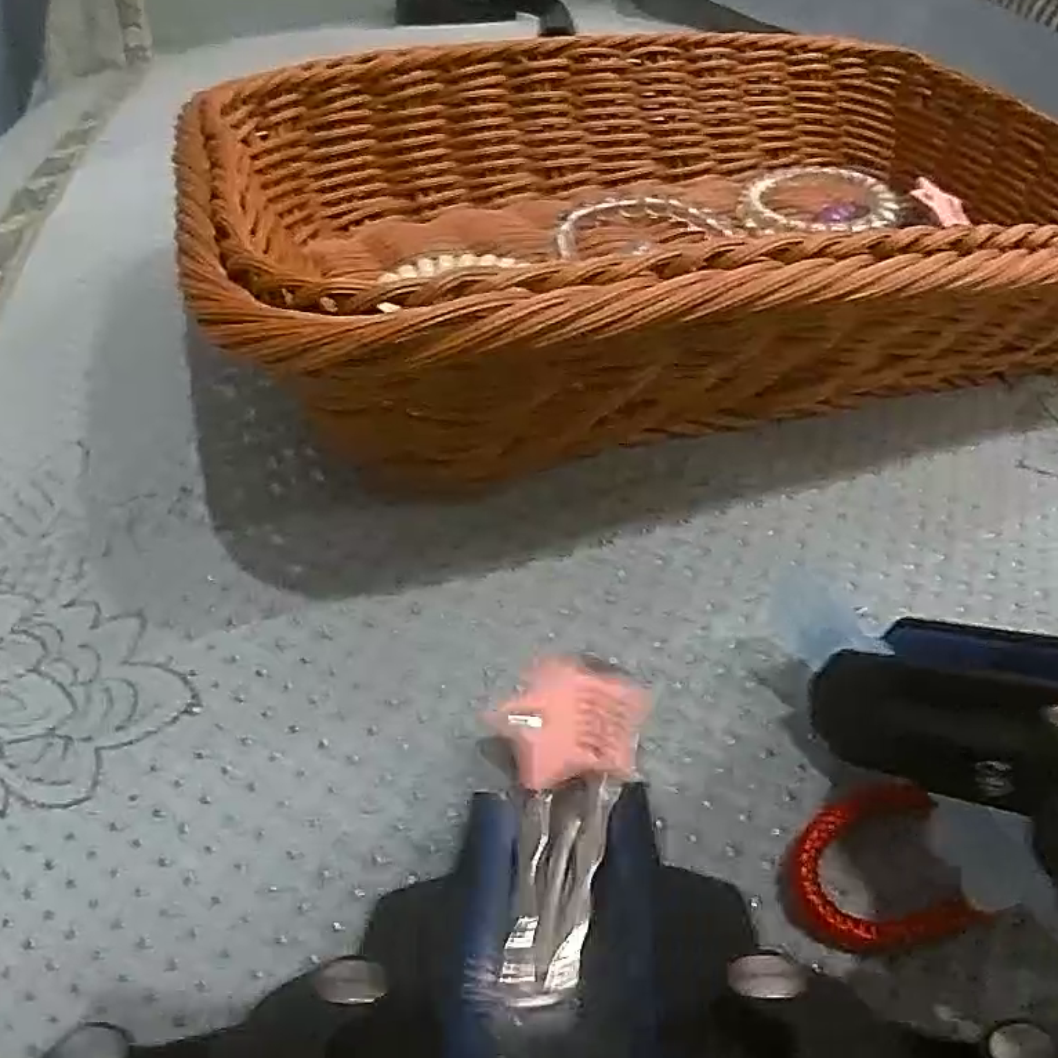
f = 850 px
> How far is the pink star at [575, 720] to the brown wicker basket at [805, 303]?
79 mm
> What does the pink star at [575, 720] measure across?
23 mm
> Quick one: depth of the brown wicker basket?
133 mm
